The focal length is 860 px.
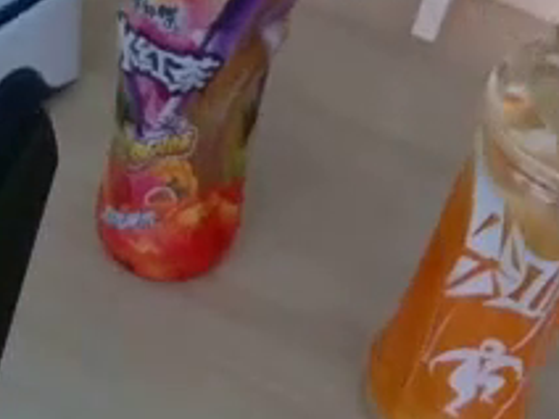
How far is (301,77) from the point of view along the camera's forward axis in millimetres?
555

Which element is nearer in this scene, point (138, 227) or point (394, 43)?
point (138, 227)

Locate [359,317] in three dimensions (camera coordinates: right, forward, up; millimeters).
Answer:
(39, 427, -53)

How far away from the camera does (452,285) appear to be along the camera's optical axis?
29.4 centimetres

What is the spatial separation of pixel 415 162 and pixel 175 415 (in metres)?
0.222

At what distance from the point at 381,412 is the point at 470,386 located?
0.065 metres

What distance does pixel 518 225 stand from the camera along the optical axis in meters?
0.259

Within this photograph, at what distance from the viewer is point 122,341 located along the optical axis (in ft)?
1.285

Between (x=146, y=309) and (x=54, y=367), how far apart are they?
0.049m

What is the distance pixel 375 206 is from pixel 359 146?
0.051m

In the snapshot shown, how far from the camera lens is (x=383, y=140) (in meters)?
0.524

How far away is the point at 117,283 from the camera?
41.4cm

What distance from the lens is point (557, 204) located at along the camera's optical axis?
0.815 feet

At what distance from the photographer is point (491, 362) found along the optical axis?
30.7 cm

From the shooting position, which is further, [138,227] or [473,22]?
[473,22]

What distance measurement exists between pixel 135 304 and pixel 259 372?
66 mm

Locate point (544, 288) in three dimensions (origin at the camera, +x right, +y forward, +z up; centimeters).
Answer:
(8.4, 27.2, -2.5)

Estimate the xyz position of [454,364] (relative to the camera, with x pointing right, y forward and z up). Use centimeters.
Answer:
(6.4, 31.6, -5.7)

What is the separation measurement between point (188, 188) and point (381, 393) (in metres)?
0.118

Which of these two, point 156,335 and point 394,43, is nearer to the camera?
point 156,335

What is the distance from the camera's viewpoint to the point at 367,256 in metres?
0.455
